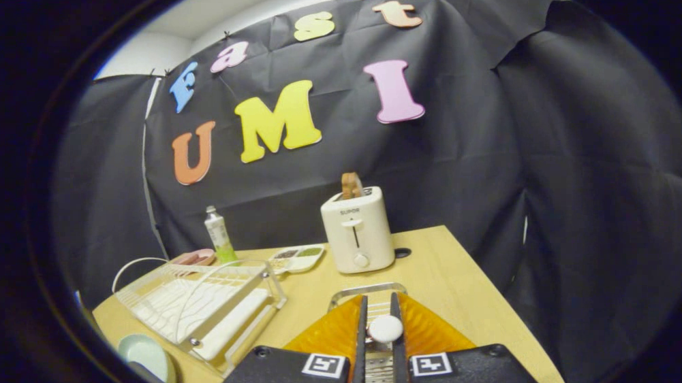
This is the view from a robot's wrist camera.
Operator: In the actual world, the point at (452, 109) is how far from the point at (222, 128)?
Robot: 93 cm.
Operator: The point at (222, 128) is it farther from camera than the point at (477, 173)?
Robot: Yes.
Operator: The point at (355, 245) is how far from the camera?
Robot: 39 cm.
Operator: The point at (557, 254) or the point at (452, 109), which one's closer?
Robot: The point at (557, 254).
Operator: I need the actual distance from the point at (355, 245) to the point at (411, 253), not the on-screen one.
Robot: 15 cm.
